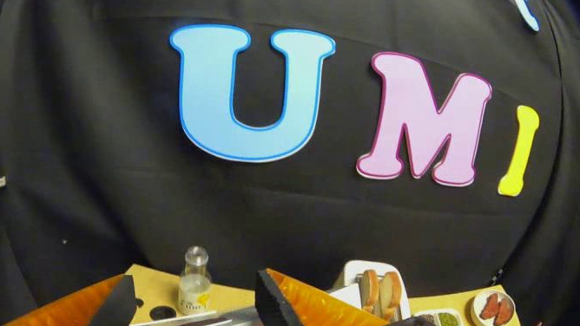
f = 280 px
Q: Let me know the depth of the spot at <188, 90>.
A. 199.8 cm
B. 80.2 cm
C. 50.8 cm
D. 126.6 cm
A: C
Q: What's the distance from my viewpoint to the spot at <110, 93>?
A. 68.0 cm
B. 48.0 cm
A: B
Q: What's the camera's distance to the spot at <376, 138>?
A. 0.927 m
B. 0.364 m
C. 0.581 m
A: C
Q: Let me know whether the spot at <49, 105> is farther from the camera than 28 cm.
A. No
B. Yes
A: B
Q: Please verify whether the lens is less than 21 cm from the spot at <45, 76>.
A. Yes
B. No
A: B
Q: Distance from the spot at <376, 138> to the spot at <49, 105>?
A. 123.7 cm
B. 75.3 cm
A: B
